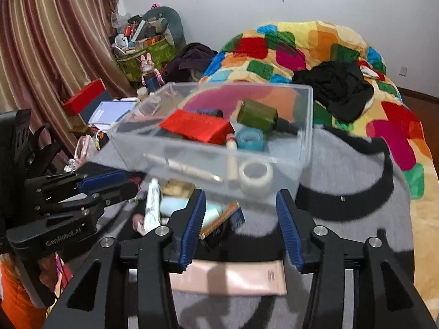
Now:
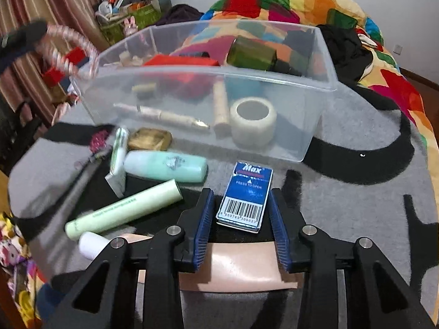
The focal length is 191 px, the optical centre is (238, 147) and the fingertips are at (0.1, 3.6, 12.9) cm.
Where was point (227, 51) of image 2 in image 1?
[237, 108]
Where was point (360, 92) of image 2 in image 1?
[349, 141]
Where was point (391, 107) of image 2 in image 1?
[377, 151]
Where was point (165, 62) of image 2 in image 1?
[185, 119]
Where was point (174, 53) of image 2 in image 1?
[191, 106]
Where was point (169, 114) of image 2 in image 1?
[192, 168]
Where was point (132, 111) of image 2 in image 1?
[161, 163]
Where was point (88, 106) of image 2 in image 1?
[122, 153]
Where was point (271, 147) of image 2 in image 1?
[269, 196]
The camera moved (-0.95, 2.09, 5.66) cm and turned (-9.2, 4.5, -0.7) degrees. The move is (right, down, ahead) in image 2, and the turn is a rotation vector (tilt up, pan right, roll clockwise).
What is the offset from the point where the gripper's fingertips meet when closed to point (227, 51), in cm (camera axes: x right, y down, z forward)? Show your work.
In image 1: (237, 108)
Lens distortion: too large to triangulate
Depth by eye: about 24.1 cm
Right of the camera: about -1.6 cm
Down from the camera: about -13.3 cm
Offset = (right, down, depth) - fingertips = (-1.6, -13.3, 24.1) - (0.1, 3.6, 12.9) = (-1.7, -16.9, 11.2) cm
Between the fingers? no
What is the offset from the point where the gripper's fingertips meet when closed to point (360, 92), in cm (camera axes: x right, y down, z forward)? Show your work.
In image 1: (349, 141)
Lens distortion: too large to triangulate
Depth by eye: about 19.2 cm
Right of the camera: about 15.0 cm
Down from the camera: about -6.8 cm
Offset = (right, down, depth) - fingertips = (15.0, -6.8, 19.2) - (0.1, 3.6, 12.9) = (14.9, -10.4, 6.3) cm
Between the fingers? no
